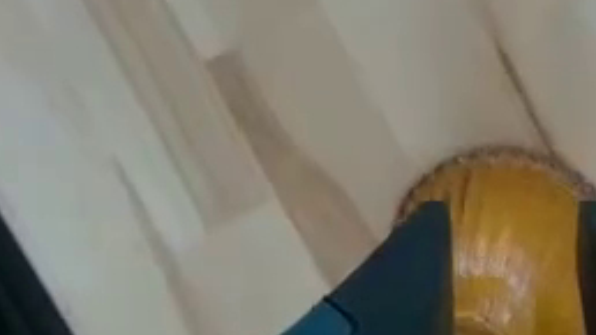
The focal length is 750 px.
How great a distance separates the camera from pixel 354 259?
0.789 feet

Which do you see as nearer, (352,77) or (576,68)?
(576,68)

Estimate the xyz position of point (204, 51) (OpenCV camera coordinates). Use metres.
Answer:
(-0.028, -0.036, 0.243)

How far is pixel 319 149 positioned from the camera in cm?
23.5

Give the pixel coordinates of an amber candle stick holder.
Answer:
[493, 278]

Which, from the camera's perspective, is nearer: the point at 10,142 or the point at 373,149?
the point at 373,149

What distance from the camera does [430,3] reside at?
0.209m

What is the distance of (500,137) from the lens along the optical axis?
211mm

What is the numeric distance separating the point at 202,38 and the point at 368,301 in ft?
0.586

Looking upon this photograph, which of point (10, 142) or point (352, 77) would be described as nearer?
point (352, 77)

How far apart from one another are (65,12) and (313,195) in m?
0.100

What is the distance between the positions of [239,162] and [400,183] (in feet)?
0.174

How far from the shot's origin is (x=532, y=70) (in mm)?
202

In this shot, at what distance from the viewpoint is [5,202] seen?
0.290 metres

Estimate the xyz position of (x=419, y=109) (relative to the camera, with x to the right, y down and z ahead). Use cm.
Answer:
(3.6, -1.7, 21.8)

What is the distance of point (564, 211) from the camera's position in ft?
0.647

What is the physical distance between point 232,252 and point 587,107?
0.409ft

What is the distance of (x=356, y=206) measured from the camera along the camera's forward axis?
23.5 cm
